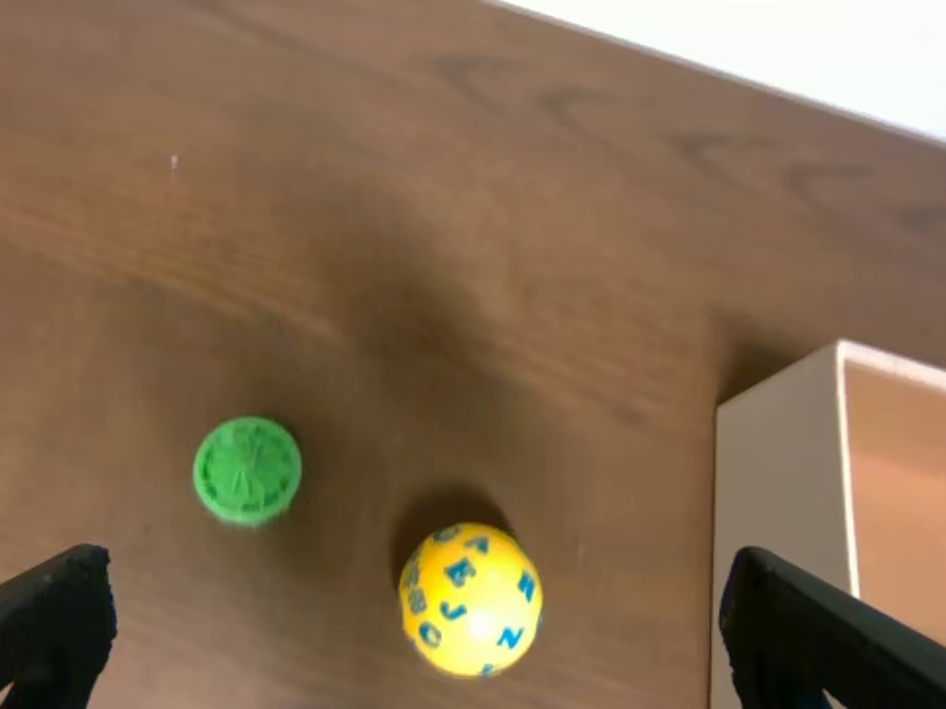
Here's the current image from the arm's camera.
**In the picture, would the green round toy located at (249, 463) be moved right or left to get to the yellow toy located at (472, 593)?**
right

**Relative to the green round toy located at (249, 463), is the yellow toy located at (472, 593) up or down in the image?**
down

